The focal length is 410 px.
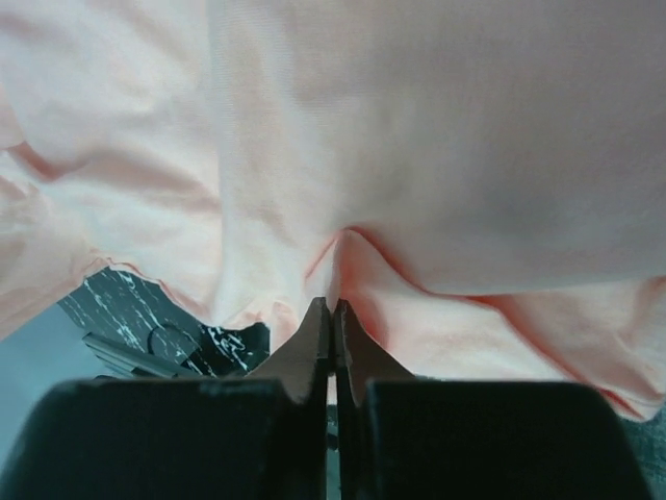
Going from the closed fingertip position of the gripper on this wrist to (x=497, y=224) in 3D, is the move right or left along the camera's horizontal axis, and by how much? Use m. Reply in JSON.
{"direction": "right", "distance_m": 0.053}

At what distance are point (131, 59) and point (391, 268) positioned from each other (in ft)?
0.489

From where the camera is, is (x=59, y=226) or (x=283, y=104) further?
(x=59, y=226)

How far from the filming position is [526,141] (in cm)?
11.5

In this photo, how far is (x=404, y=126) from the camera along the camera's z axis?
0.410 feet

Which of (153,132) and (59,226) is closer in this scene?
(153,132)

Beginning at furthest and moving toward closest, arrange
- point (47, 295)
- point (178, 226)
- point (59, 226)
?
1. point (47, 295)
2. point (59, 226)
3. point (178, 226)

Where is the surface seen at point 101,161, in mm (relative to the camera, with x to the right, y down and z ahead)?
(-135, -53, 232)

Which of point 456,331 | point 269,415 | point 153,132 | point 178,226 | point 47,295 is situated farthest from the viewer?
point 47,295

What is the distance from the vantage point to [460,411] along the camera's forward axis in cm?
3.3

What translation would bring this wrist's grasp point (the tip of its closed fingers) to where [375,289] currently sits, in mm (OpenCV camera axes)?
(17, -5, 19)

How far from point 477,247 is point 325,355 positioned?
0.071 meters

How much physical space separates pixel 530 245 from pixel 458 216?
2.4cm

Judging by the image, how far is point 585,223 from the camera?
11.9 centimetres

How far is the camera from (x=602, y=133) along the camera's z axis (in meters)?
0.104

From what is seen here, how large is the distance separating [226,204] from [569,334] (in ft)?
0.435

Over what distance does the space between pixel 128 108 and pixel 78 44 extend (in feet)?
0.119

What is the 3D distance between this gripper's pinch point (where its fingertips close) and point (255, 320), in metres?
0.129

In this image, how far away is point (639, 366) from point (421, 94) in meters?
0.112

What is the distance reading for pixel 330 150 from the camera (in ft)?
0.440

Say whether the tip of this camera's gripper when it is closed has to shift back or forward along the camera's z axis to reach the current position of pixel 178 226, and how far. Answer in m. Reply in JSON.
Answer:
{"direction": "forward", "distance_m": 0.072}

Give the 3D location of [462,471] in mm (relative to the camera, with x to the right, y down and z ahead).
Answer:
(9, 16, 30)

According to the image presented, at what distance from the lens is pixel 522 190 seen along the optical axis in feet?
0.400

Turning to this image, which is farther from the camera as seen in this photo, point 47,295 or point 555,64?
point 47,295

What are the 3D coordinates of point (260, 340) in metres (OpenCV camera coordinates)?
(-0.057, 0.063, 0.301)

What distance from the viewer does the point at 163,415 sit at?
0.033 meters

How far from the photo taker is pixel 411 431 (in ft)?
0.104
